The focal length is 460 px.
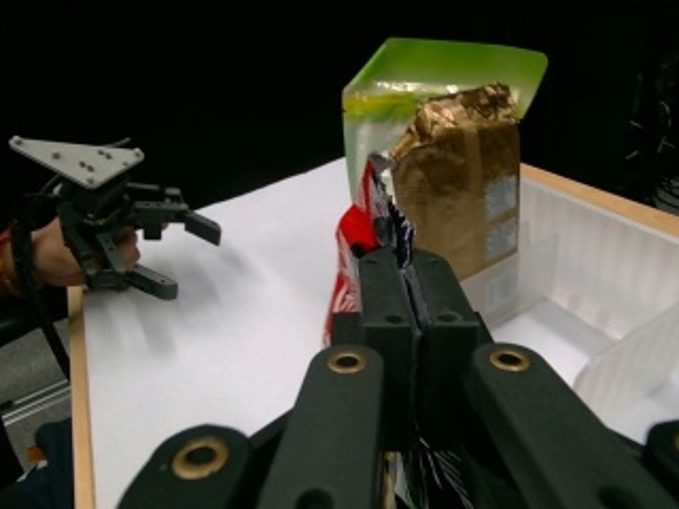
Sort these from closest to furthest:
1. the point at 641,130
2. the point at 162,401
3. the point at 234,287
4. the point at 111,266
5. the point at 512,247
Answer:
the point at 512,247 → the point at 162,401 → the point at 111,266 → the point at 234,287 → the point at 641,130

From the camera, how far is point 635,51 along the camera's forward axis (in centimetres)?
131.2

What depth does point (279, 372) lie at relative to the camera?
0.360 metres

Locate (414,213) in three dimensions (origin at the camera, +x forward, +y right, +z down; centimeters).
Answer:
(28.8, 4.8, -2.6)

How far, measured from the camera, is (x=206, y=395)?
1.162 ft

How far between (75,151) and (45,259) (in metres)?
0.110

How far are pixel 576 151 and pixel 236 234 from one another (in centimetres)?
142.8

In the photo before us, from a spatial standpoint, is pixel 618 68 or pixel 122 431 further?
pixel 618 68

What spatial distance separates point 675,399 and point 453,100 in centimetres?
23.3

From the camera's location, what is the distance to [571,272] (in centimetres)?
34.6

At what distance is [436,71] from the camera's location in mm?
356

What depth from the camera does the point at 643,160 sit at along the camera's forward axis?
1614mm

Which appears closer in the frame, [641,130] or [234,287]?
[234,287]

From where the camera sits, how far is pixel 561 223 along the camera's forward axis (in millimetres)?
342

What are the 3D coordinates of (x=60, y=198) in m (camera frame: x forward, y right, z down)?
(0.406, -0.239, -0.048)

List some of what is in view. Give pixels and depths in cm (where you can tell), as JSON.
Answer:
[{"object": "tray", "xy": [633, 287], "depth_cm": 30.5}, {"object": "red pouch", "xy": [361, 238]}]

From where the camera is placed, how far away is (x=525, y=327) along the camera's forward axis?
1.143 ft

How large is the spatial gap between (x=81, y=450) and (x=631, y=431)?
0.364 meters
